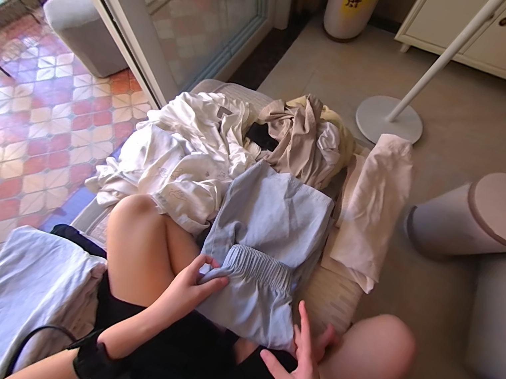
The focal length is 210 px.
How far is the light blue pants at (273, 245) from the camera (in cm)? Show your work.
Opposite edges: (287, 173), (242, 338)
True span ≈ 34.2 cm
Span in pixels = √((287 - 242)² + (338 - 173)²) = 171 px
Depth = focal length · true span / span in pixels = 210 · 34.2 / 171 = 42.0 cm
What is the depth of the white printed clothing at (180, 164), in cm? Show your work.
Opposite edges: (85, 186), (254, 114)
True span ≈ 45.0 cm
Span in pixels = √((254 - 85)² + (186 - 114)²) = 184 px
Depth = focal length · true span / span in pixels = 210 · 45.0 / 184 = 51.4 cm
